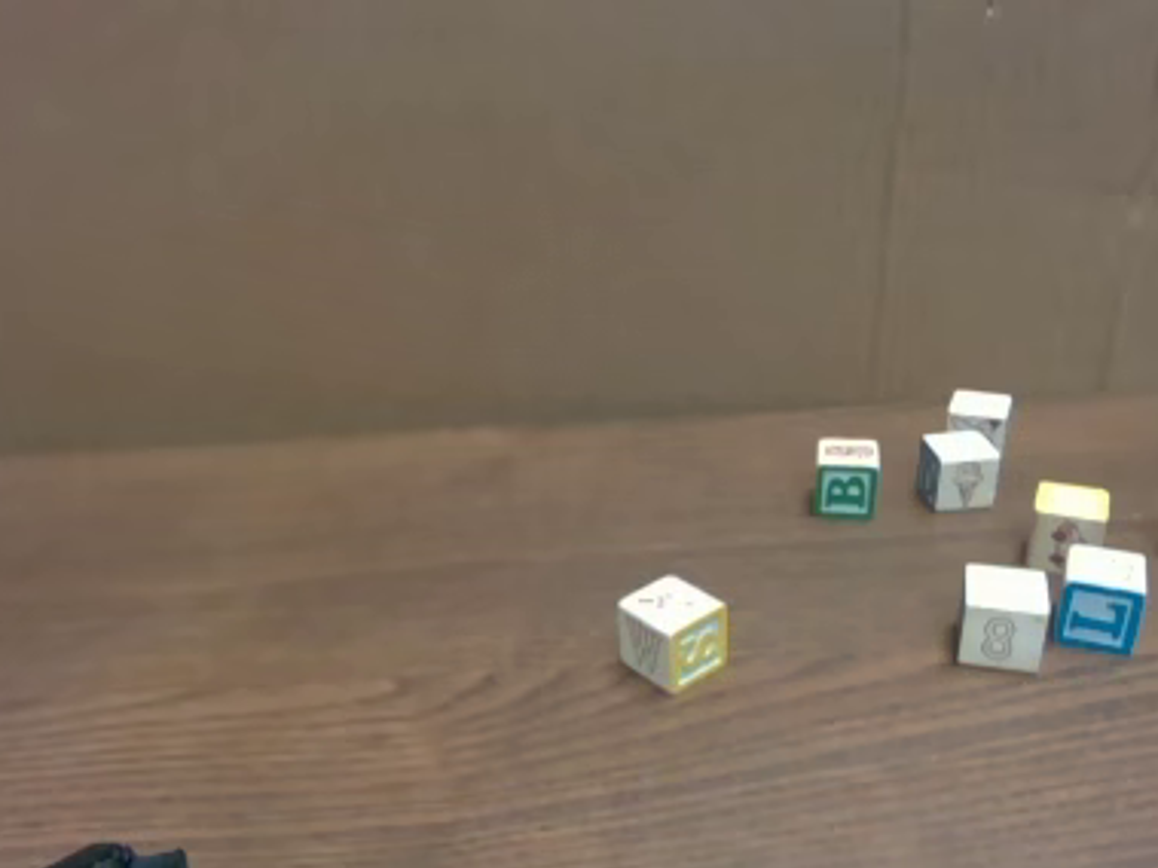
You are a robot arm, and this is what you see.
Which is farther from the spot the photo was taken from, the teal-lettered cube @ (x=844, y=456) or the pale cube @ (x=1009, y=597)? Reply in plain English.
=> The more distant is the teal-lettered cube.
How wide is the pale cube @ (x=1009, y=597) where the fingers would close on it? No need to be exact. Reply in plain English.
=> It measures about 3 cm.
How big is the blue-and-white cube @ (x=1104, y=597) along its longest side? No need to be exact. Reply in plain English.
=> 4 cm.
